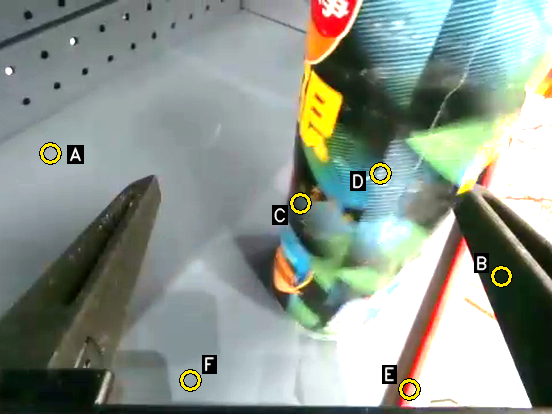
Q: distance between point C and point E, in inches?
4.1
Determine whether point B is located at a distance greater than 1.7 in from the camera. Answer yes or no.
Yes.
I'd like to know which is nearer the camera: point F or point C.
point C
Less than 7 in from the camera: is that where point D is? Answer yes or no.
Yes.
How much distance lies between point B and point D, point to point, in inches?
1.6
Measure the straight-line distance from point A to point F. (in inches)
6.0
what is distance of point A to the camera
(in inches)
8.5
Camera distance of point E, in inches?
6.5
